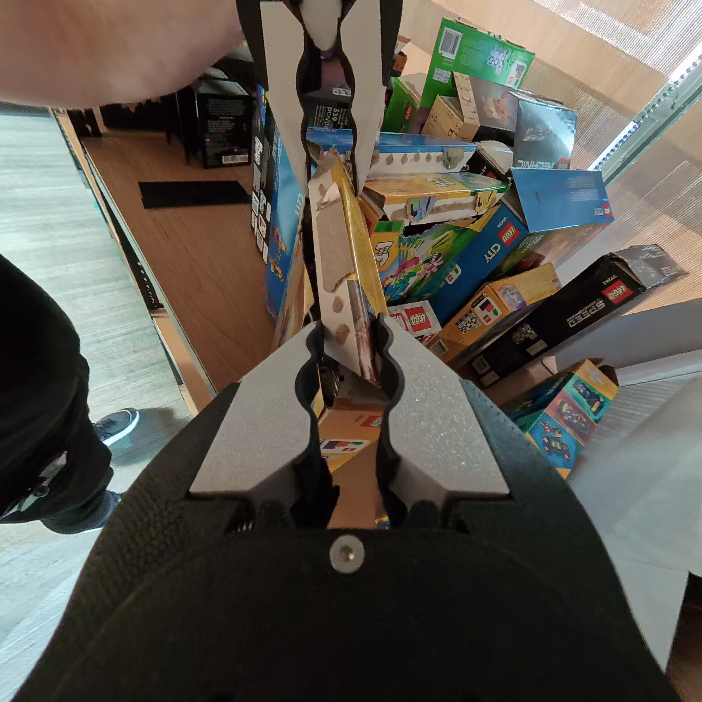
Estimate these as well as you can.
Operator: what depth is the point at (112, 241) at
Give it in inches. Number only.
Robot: 73.1
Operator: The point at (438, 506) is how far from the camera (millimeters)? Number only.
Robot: 63
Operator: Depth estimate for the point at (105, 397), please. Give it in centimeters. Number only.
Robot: 138.8
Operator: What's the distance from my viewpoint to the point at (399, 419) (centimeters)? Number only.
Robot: 8.0
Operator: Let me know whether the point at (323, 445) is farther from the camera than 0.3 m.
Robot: Nope
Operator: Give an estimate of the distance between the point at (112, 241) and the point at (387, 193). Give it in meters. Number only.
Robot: 2.301
